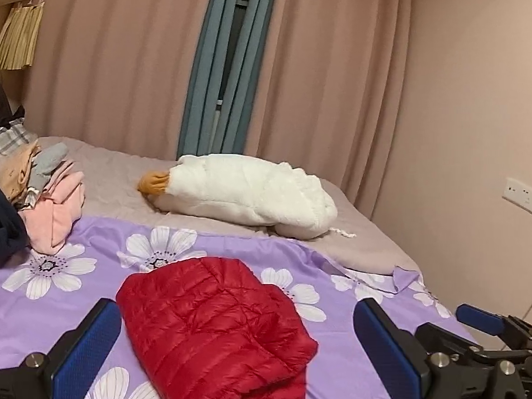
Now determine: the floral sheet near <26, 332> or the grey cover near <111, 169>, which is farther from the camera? The grey cover
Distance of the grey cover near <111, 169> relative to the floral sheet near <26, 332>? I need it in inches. 33.2 inches
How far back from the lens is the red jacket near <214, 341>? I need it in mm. 332 millimetres
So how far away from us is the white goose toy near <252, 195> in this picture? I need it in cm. 75.8 centimetres
